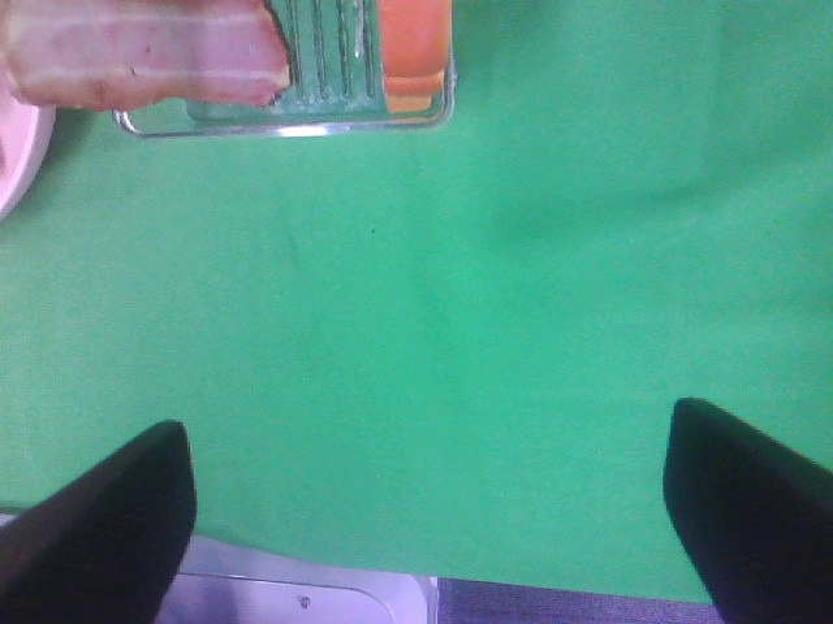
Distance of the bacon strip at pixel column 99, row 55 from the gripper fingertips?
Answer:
200 mm.
